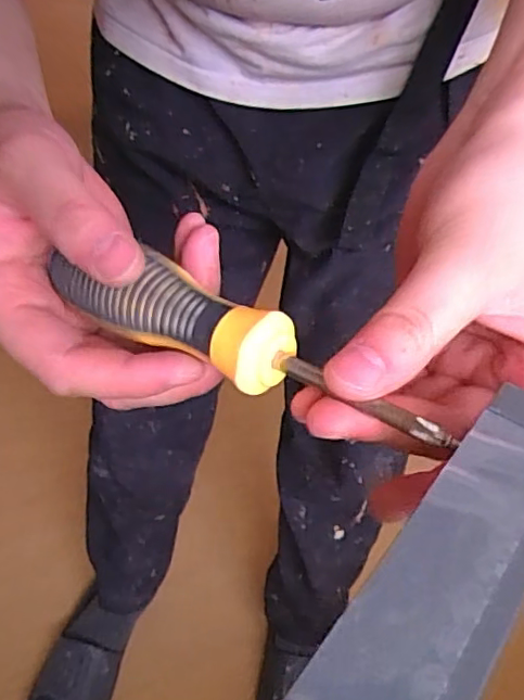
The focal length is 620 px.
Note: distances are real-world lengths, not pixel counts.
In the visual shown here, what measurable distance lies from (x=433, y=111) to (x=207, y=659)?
0.814 metres

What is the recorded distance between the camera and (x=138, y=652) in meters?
0.909

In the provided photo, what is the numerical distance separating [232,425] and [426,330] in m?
1.034

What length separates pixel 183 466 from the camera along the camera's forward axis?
2.694 ft

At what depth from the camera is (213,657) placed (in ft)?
3.054

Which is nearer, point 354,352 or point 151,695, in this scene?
point 354,352

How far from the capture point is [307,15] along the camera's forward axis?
17.11 inches

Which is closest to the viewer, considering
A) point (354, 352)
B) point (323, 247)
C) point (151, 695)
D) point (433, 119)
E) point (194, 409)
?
point (354, 352)

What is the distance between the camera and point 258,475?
116.5cm

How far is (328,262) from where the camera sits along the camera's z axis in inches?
23.00

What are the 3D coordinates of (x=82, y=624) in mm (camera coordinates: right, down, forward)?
(-259, 397, 891)

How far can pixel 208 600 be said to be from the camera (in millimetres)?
981

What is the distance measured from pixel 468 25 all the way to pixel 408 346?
0.364 m

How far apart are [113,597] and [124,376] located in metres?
0.764

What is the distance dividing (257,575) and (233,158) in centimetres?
74.0

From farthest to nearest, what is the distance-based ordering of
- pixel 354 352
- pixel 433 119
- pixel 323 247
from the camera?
pixel 323 247, pixel 433 119, pixel 354 352

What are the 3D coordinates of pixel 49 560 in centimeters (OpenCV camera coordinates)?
(-54.3, 53.7, 157.1)

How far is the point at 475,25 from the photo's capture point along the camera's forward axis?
17.46 inches

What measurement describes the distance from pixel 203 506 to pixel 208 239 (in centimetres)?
91.7

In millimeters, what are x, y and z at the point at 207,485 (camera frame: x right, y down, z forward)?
(-97, 243, 1109)

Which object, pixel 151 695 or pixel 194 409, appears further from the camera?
pixel 151 695

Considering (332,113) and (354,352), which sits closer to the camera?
(354,352)

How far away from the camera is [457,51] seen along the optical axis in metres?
0.454
